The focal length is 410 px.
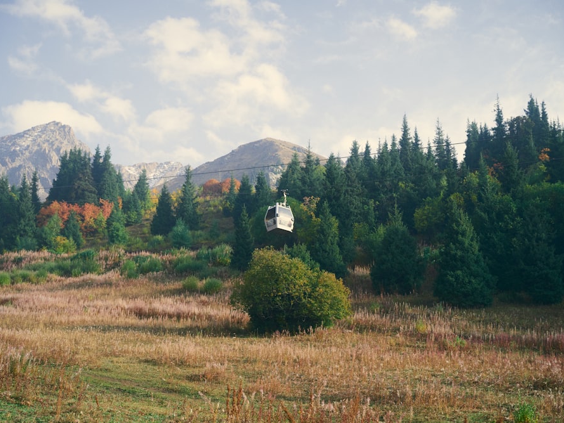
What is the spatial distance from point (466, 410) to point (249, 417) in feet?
13.1

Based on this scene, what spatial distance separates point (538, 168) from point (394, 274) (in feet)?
142

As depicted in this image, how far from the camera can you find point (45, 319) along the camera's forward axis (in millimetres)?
17195

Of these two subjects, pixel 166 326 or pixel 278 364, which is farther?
pixel 166 326

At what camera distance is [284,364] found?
10366 millimetres

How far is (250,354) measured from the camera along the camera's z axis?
37.5 ft

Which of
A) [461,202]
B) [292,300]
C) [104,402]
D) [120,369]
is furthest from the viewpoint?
[461,202]

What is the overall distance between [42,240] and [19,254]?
23.0 metres

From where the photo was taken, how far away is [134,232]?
244 feet

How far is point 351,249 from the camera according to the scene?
134 ft

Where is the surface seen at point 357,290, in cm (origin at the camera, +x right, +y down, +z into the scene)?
(568, 592, 3076)

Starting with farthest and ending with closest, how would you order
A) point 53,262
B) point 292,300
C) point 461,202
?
point 461,202 > point 53,262 > point 292,300

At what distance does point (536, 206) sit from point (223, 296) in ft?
75.7

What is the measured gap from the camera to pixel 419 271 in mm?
29024

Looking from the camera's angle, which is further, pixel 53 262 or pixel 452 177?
pixel 452 177

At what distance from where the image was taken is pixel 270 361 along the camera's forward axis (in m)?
10.6

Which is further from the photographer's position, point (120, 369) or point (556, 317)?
point (556, 317)

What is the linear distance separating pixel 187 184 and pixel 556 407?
7304cm

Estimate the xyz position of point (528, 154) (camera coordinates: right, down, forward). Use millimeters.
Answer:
(40212, -9318, 66656)

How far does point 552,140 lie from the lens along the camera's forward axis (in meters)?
53.5

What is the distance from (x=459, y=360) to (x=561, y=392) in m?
2.91

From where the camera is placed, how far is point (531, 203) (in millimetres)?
28027

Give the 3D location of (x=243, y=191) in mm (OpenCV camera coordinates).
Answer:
(-6773, -3434, 71653)
